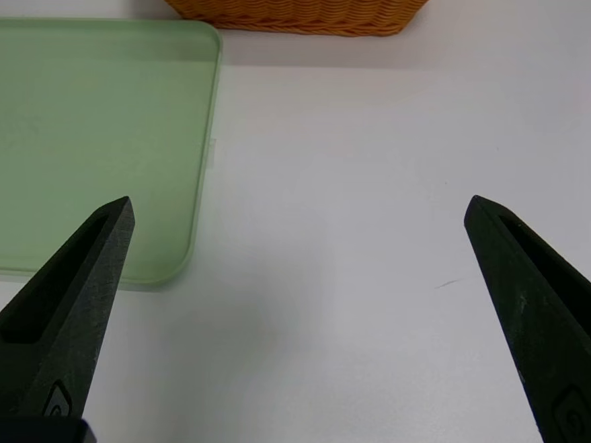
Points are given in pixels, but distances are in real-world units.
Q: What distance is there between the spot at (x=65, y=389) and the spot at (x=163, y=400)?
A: Approx. 25.4 cm.
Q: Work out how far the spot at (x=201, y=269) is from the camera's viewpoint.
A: Approx. 34.1 cm.
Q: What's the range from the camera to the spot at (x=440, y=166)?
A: Approx. 38.4 cm.
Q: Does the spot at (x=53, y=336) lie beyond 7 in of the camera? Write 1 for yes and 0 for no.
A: 0
